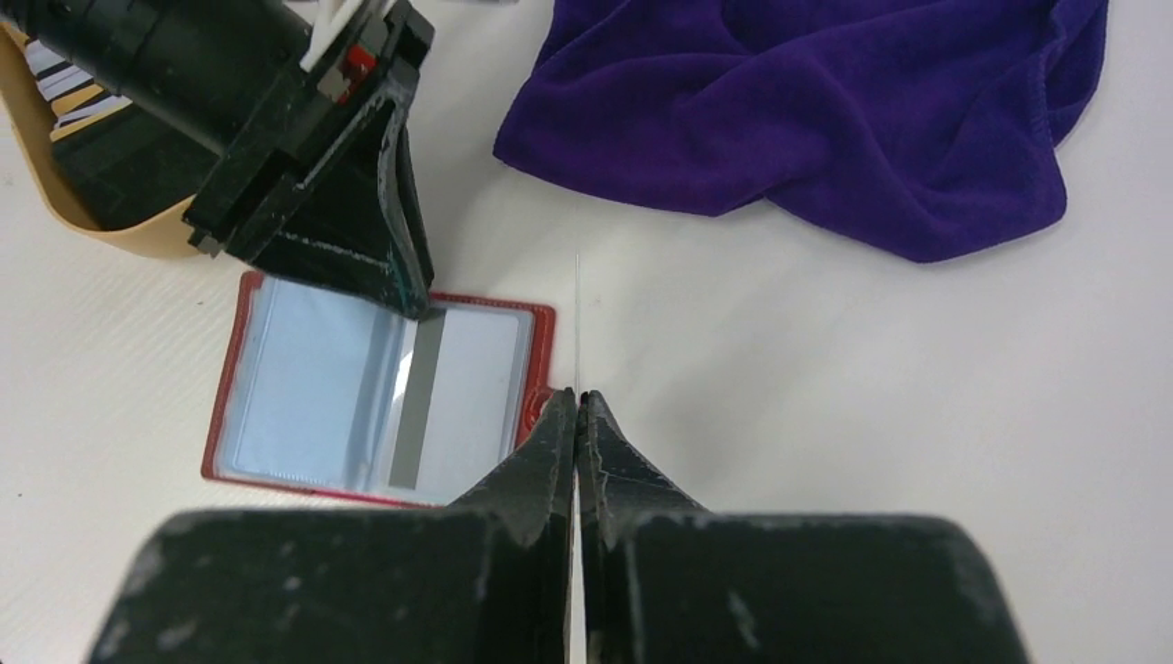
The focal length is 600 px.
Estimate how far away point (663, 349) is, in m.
0.29
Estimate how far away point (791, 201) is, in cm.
28.8
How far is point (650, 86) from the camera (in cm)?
29.7
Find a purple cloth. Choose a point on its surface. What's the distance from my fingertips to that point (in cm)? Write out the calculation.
Where the fingertips would meet: at (577, 401), depth ≈ 15.0 cm
Purple cloth: at (877, 111), depth ≈ 28.6 cm
Ahead = object depth − fingertip depth = 28.6 − 15.0 = 13.6 cm
Right of the fingertips ≈ 14.3 cm
Down from the fingertips ≈ -12.4 cm
Straight-line distance = √(ahead² + right² + down²) = √(13.6² + 14.3² + (-12.4)²) = 23.3 cm
